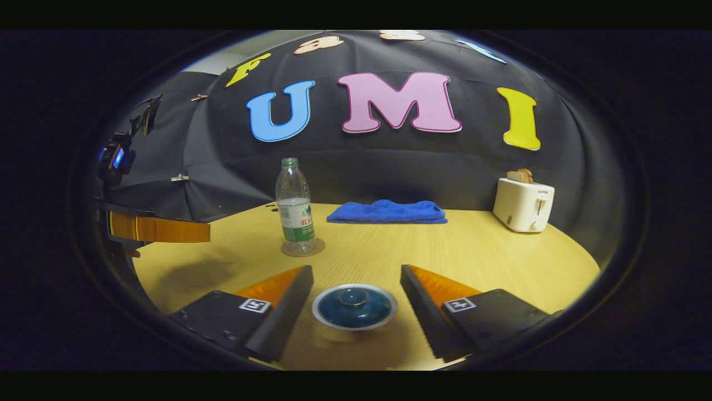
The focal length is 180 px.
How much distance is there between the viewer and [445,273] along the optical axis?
0.258 meters

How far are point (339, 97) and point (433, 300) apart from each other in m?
0.663

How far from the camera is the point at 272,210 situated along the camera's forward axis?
0.680 metres

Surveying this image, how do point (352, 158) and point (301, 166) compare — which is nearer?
point (352, 158)

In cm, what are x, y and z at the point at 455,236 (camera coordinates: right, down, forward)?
(24.9, 9.1, 39.3)

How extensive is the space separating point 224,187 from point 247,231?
0.502 m

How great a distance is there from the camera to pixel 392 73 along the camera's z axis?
44.7 cm

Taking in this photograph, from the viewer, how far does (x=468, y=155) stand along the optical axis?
48.1 centimetres

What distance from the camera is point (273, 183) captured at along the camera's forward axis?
0.733 m

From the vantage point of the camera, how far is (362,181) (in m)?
0.629

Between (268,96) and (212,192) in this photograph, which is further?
(212,192)

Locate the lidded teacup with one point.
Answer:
(354,306)

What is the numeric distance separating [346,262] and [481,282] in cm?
25.2

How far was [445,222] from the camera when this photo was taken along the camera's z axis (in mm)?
486

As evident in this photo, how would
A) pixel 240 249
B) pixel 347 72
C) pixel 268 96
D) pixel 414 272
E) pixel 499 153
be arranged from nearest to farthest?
pixel 414 272 → pixel 240 249 → pixel 499 153 → pixel 347 72 → pixel 268 96

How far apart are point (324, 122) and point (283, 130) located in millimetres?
179

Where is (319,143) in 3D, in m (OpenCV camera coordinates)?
(-0.139, -0.252, 0.602)

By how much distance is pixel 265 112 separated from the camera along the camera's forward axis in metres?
0.592
